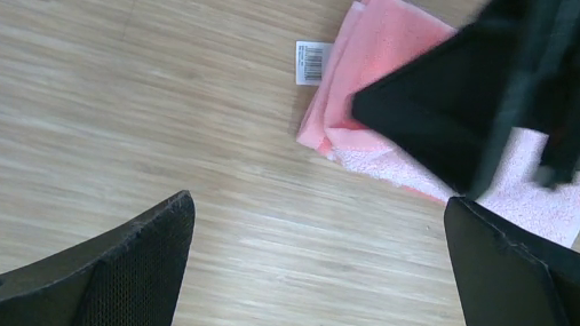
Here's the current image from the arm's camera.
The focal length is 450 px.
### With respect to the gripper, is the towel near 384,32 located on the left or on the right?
right

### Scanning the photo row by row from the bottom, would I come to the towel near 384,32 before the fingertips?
no

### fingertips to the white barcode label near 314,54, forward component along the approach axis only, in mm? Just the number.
175

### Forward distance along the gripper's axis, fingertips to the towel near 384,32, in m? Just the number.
0.186

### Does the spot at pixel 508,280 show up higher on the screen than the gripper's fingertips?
no

